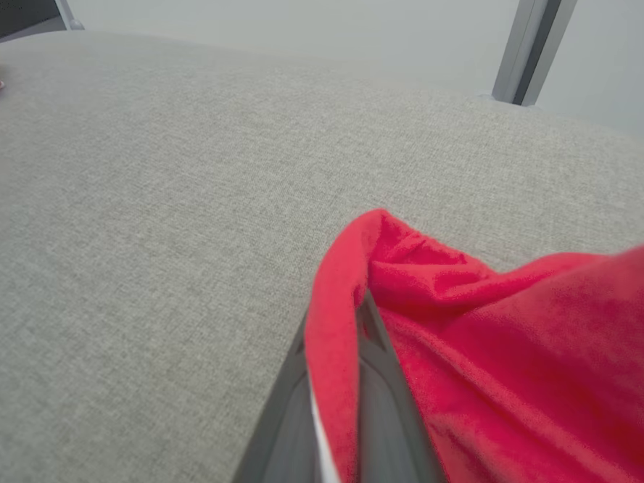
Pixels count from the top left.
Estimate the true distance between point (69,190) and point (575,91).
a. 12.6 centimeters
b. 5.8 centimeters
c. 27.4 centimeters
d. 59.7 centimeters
d.

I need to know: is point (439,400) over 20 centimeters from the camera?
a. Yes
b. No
b.

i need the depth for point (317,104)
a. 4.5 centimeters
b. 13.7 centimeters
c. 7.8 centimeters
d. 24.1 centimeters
d.

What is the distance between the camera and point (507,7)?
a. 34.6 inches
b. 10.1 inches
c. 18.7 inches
c.

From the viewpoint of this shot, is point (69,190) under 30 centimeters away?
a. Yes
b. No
a.

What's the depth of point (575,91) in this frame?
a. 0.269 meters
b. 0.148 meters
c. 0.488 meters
c.

